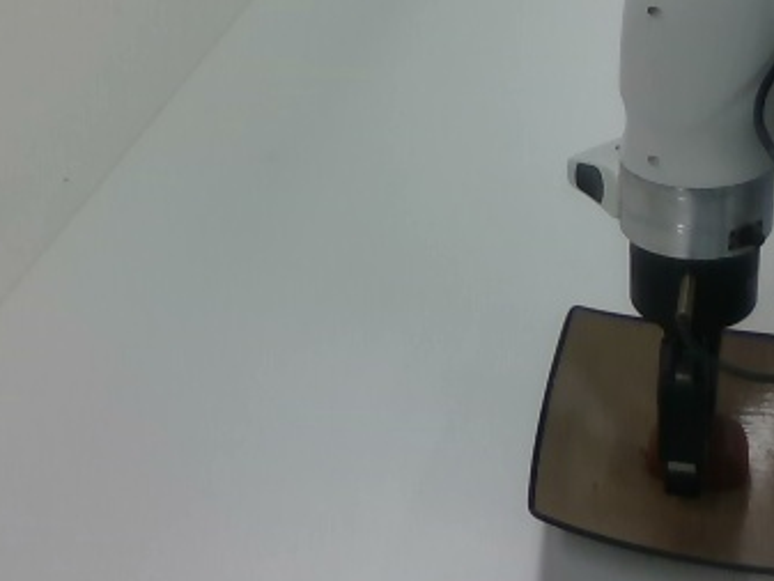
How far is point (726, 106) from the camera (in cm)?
74.3
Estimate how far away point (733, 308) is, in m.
0.818
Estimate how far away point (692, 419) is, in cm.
81.4
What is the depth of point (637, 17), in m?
0.748
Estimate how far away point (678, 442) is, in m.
0.841
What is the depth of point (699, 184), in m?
0.767
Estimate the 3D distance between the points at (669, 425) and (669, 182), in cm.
14.9
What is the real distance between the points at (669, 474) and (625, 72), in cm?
25.8
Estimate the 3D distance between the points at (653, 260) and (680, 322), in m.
0.040
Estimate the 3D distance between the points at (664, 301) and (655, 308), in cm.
0.9
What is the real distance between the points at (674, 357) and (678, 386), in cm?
2.8
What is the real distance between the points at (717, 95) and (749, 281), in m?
0.137
